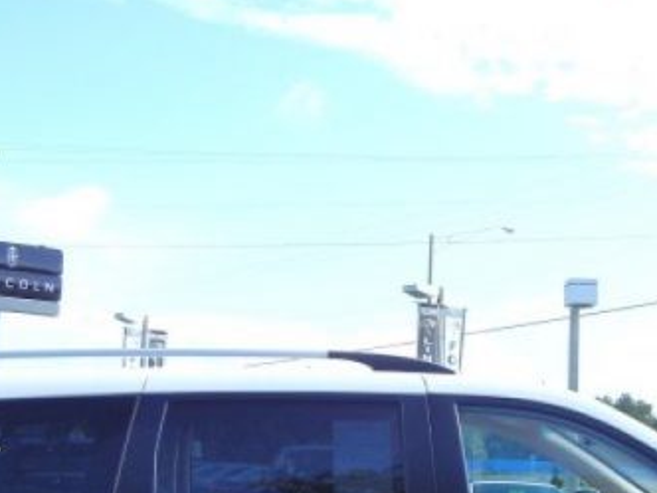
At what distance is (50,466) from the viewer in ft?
15.6

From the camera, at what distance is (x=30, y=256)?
50.1ft

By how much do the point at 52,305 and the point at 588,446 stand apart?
1113cm

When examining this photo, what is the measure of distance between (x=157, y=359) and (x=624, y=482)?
6.58 feet

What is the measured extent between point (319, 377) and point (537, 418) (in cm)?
82

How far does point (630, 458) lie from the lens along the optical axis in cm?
490

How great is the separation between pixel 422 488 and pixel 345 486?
0.90 feet

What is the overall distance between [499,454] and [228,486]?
1.03 metres

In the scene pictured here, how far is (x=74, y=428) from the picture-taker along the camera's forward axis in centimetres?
479

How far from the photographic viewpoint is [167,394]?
4851mm

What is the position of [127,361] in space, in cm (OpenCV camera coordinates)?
(-82, 47, 557)

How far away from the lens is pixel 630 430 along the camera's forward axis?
16.0 feet

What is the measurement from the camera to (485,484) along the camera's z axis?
16.8 ft

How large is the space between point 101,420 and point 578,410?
5.65 feet

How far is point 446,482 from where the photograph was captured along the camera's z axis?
474cm

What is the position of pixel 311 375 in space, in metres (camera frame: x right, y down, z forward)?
(-0.06, 0.48, 5.01)

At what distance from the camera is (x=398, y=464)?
477cm

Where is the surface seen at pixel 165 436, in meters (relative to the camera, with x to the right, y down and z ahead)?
(-0.58, 0.67, 4.76)
